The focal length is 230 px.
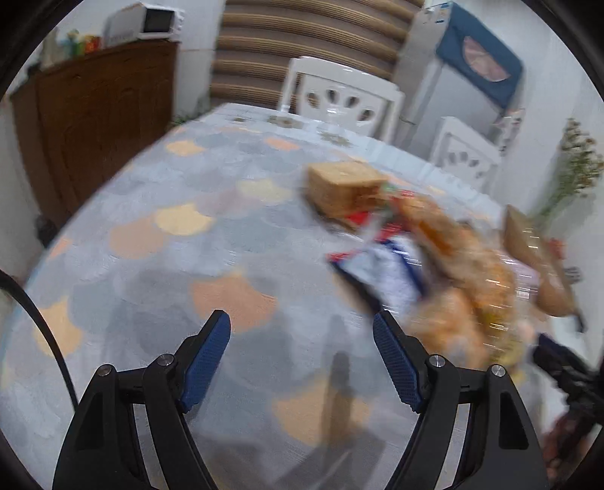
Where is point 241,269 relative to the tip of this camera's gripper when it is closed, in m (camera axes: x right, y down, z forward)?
(-0.040, -0.022, 0.029)

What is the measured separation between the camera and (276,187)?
235mm

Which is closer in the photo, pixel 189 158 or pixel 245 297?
pixel 245 297

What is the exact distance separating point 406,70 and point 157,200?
4.708 feet

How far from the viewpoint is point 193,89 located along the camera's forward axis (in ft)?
4.13

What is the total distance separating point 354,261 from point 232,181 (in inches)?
5.83

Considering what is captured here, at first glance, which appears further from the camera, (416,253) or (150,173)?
(150,173)

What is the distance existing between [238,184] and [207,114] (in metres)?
0.30

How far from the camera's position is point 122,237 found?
0.15m

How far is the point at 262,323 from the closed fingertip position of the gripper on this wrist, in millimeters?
25

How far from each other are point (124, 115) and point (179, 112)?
67.0 cm

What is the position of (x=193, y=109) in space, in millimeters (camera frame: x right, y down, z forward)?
(-806, -1085, 1378)

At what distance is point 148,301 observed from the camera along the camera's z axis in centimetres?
12.3

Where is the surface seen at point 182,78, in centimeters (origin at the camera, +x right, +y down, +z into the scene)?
(-84.1, -124.9, 115.7)

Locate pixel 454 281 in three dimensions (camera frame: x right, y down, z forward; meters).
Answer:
(0.102, 0.020, 0.127)

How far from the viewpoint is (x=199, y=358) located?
74 millimetres

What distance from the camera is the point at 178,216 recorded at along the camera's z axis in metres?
0.18

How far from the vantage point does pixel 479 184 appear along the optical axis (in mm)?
668

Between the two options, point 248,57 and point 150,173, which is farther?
point 248,57

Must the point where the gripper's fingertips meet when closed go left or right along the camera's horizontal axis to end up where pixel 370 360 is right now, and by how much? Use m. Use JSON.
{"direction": "right", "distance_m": 0.047}

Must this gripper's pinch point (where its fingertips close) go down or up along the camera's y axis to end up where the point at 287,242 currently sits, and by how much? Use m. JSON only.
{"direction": "up", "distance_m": 0.043}

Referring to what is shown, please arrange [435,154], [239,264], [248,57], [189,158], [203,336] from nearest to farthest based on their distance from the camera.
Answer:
[203,336]
[239,264]
[189,158]
[435,154]
[248,57]

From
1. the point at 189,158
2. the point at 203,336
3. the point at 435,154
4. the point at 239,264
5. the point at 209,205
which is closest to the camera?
the point at 203,336

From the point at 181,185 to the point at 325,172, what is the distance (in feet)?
0.47

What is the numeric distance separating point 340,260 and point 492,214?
568 millimetres

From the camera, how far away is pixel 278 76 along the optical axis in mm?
1258

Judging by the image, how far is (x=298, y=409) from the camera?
4.19 inches
